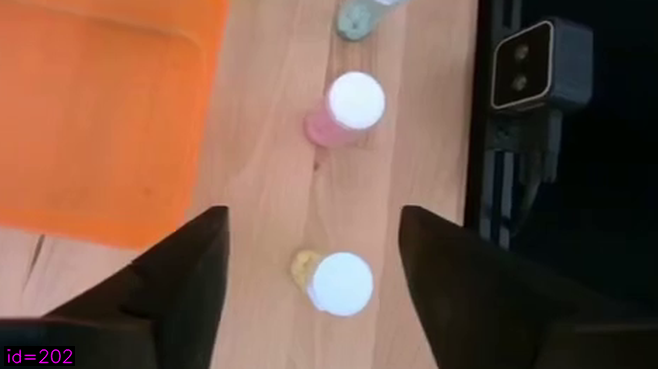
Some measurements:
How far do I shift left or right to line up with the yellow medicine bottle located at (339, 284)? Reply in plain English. The side-to-side move that centers the gripper on the yellow medicine bottle located at (339, 284) is 19 millimeters right.
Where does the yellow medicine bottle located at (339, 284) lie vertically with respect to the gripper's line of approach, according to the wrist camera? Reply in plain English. In tool coordinates, the vertical delta from the gripper's pointing axis to the yellow medicine bottle located at (339, 284) is 63 millimeters down.
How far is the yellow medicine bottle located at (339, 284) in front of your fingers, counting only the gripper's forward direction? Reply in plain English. Along where the gripper points, the separation between its tips and the yellow medicine bottle located at (339, 284) is 66 millimeters.
